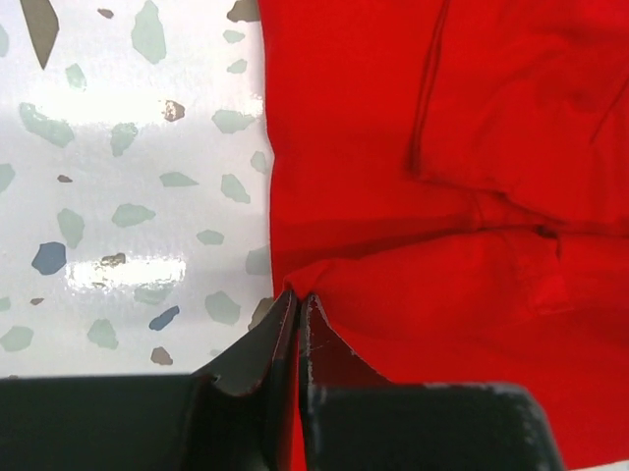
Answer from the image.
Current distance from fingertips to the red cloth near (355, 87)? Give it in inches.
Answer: The red cloth near (355, 87) lies roughly 3.6 inches from the fingertips.
